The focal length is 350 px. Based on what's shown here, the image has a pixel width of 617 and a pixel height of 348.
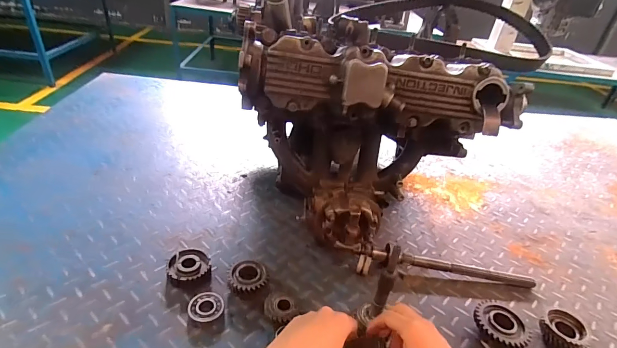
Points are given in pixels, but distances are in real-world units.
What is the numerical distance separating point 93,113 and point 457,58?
0.977 m

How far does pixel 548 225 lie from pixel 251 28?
30.23 inches

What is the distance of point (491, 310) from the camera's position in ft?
1.779

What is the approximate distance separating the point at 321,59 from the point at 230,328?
40.7 cm

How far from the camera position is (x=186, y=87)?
1.279 m

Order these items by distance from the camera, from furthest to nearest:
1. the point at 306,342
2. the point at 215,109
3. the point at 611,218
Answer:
the point at 215,109, the point at 611,218, the point at 306,342

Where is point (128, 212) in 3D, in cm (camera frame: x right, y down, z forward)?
(-35.7, 7.6, 68.8)

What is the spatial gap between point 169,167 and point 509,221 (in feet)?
2.654

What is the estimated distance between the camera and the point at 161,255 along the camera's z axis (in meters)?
0.599

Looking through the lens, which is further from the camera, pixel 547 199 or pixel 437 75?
pixel 547 199

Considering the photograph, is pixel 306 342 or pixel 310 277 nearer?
pixel 306 342

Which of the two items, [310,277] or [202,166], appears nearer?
[310,277]

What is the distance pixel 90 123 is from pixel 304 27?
0.661 metres

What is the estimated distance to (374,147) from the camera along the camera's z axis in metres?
0.687

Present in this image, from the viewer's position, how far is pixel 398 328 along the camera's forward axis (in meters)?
0.403

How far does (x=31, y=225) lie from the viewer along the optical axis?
0.633 meters

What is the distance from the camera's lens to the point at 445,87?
51.9 cm

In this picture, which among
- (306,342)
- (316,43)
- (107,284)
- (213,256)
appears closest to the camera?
(306,342)

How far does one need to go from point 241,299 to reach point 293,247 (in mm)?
147

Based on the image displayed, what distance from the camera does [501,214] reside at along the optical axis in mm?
809

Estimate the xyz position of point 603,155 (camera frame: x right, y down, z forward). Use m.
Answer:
(0.929, -0.057, 1.080)

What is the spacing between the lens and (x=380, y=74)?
0.477m

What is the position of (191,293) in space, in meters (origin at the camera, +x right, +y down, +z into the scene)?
(-0.182, 0.185, 0.536)
